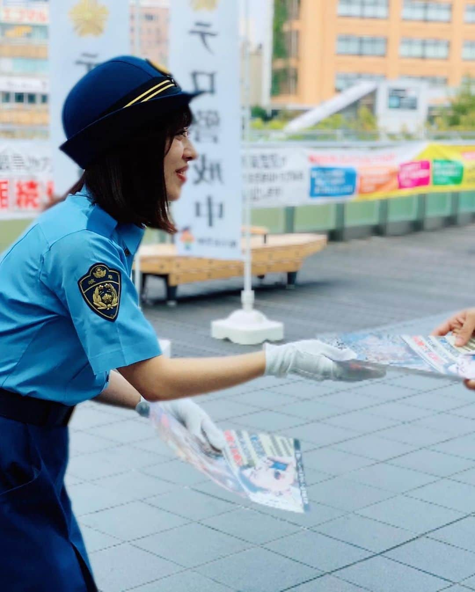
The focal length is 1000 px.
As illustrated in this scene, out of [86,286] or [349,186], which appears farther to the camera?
[349,186]

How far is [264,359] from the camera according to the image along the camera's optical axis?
2174mm

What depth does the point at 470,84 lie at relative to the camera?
45.9 metres

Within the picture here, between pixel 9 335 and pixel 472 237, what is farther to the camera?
pixel 472 237

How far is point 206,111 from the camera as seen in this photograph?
25.6ft

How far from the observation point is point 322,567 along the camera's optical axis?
3809 millimetres

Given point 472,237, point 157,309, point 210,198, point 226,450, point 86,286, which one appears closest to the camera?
point 86,286

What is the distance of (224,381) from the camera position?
7.04 feet

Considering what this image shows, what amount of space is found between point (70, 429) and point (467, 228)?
13.2 metres

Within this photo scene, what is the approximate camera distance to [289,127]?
5075 centimetres

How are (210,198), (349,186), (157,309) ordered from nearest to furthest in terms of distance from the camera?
1. (210,198)
2. (157,309)
3. (349,186)

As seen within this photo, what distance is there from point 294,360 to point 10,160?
7.88m

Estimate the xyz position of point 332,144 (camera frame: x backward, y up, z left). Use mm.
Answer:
(-14188, 2154, -1351)

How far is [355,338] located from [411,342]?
0.43 feet

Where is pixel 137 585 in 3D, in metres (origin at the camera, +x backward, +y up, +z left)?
(-3.66, -1.07, 0.37)

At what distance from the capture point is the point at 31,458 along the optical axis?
2145mm

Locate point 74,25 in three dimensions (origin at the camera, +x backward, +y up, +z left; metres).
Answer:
(-7.25, 1.97, 1.18)

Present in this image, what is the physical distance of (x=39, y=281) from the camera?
2053mm

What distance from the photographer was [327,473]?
4.93 m

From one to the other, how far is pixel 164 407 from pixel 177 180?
0.66 metres

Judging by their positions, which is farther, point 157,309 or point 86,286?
point 157,309

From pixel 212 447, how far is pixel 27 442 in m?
0.51

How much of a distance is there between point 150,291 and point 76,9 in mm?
4123
